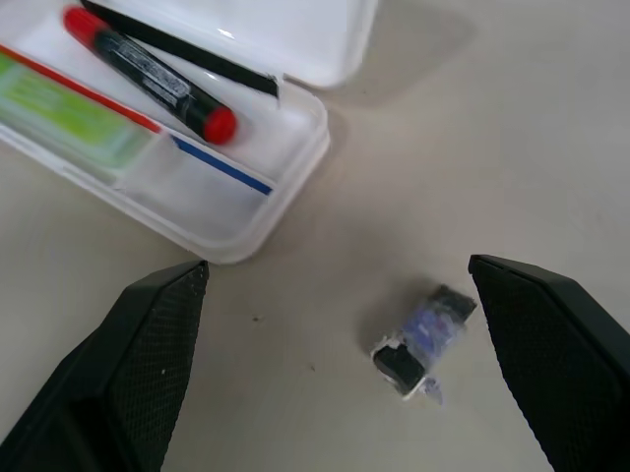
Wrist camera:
The surface at (258, 232) has a depth from the camera of 0.165 m.
Seen from the camera, the surface at (247, 251) lies at a depth of 0.163 m.
The range from the camera to the surface at (267, 103) is 0.195 m.
The distance from the camera to the surface at (357, 366) is 0.142 m.
